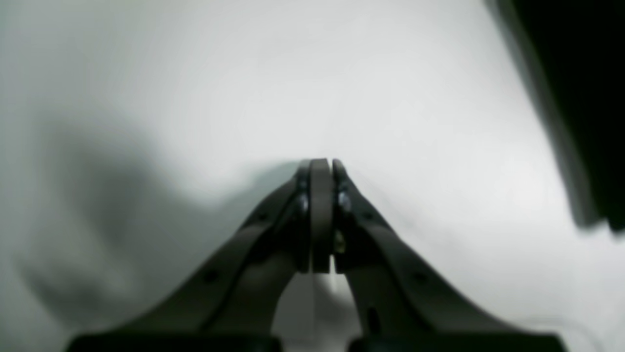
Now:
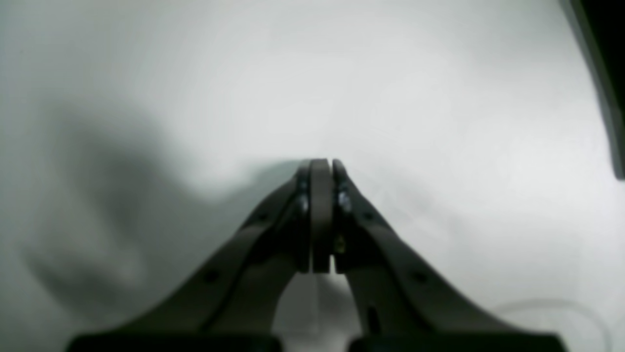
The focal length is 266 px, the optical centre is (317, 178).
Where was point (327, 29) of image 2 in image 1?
[286, 80]
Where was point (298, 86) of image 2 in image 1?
[259, 136]
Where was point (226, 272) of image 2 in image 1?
on the gripper
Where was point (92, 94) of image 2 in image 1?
[53, 144]
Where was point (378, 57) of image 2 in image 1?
[335, 108]
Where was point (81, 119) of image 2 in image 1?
[42, 168]
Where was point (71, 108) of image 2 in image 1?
[32, 158]
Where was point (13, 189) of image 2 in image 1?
out of view
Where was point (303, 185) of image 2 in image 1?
on the gripper
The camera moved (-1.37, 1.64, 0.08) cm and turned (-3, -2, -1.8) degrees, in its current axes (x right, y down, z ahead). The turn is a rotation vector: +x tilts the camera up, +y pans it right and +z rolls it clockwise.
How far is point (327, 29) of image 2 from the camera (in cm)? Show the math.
Same point in image 1: (286, 80)
Lens distortion: small
With the camera's turn undone = (286, 80) rotated by (3, 2, 1.8) degrees = (298, 63)
Disparity in y = 63 - 29 = 34 px
Pixels from centre = 63 - 178 = -115 px
Depth = (focal length · move down - pixels from centre · move ahead) / disparity = (266 · 1.64 - (-115) · 0.08) / 34 = (436.24 - (-9.2)) / 34 = 445.44 / 34 = 13.1 cm
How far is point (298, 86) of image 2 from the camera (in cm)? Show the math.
Same point in image 1: (259, 136)
Lens distortion: small
With the camera's turn undone = (259, 136) rotated by (3, 2, 1.8) degrees = (270, 120)
Disparity in y = 120 - 86 = 34 px
Pixels from centre = 120 - 178 = -58 px
Depth = (focal length · move down - pixels from centre · move ahead) / disparity = (266 · 1.64 - (-58) · 0.08) / 34 = (436.24 - (-4.64)) / 34 = 440.88 / 34 = 13.0 cm
